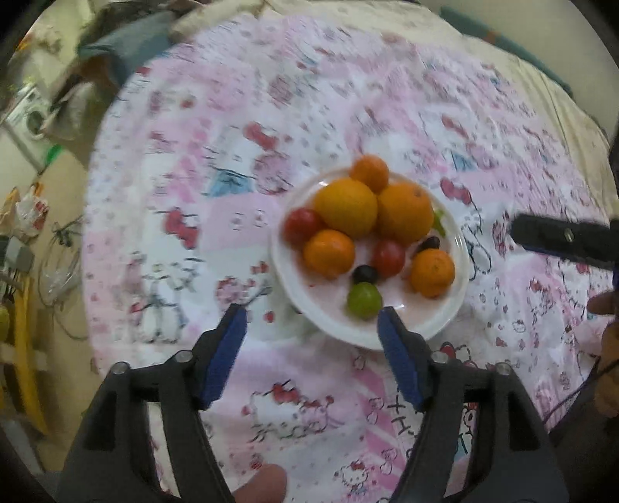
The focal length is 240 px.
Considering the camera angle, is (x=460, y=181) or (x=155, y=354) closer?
(x=155, y=354)

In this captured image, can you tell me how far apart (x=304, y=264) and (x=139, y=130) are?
1.067 ft

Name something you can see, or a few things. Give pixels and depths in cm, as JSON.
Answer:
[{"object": "green fruit", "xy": [364, 301], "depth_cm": 19.0}, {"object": "small orange", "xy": [432, 273], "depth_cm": 19.3}, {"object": "white plate", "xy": [437, 329], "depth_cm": 17.5}]

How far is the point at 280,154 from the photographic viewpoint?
268 mm

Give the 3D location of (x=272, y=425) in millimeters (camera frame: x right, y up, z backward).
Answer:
(-31, -143, -152)

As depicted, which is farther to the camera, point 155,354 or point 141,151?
point 141,151

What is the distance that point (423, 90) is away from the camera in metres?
0.347

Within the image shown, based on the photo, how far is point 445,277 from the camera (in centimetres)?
19.1

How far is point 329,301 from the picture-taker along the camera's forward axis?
0.206 meters

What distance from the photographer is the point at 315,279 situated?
0.699 feet

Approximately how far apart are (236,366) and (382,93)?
433mm

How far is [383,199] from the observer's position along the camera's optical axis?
0.715ft

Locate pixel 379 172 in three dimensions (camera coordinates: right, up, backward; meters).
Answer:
(0.068, 0.076, -0.223)

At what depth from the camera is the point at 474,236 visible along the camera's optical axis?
0.763ft

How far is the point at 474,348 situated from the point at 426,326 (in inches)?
2.93

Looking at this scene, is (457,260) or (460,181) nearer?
(457,260)

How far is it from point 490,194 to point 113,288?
1.610ft

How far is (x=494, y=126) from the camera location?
0.291 m
